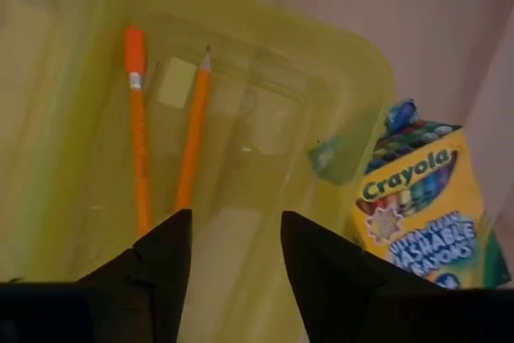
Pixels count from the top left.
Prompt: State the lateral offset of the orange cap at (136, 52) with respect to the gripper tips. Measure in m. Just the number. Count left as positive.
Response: 0.049

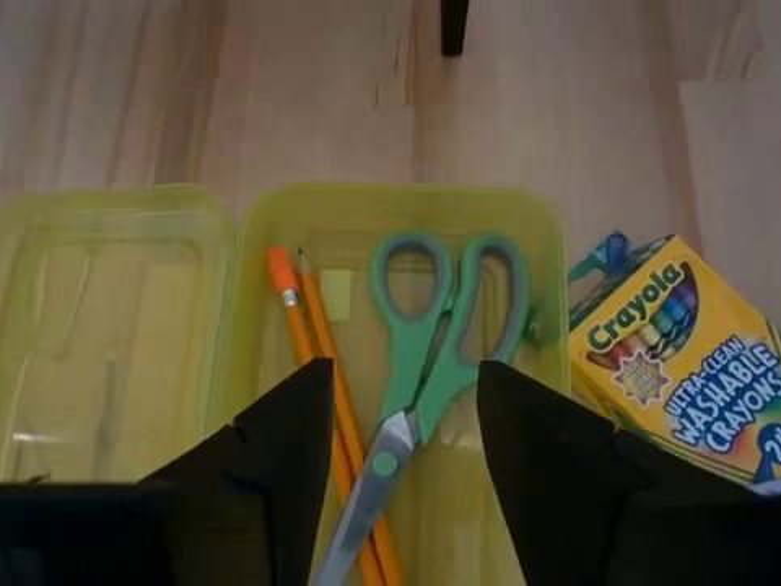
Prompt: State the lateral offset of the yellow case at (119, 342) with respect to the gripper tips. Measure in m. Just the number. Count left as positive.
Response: 0.130

